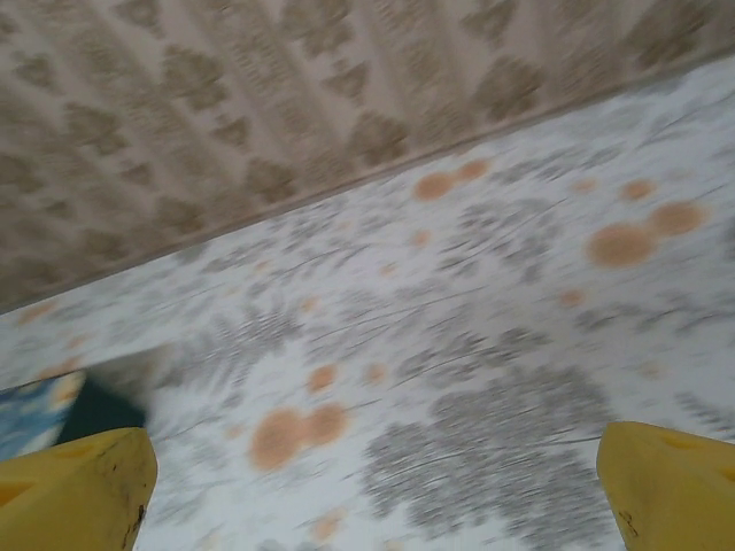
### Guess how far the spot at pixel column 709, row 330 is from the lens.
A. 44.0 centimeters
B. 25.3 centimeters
B. 25.3 centimeters

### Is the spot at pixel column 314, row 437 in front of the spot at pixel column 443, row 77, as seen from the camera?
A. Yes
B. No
A. Yes

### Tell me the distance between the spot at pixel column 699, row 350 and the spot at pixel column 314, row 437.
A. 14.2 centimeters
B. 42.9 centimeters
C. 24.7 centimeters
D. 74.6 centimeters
C. 24.7 centimeters

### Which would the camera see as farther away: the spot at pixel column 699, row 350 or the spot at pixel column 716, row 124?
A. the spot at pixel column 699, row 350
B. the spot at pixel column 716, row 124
B. the spot at pixel column 716, row 124

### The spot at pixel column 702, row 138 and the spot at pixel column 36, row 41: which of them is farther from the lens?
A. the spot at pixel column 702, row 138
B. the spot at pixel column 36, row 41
B. the spot at pixel column 36, row 41

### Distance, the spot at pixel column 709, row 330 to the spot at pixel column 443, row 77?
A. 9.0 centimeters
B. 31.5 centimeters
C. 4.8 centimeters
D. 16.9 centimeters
B. 31.5 centimeters

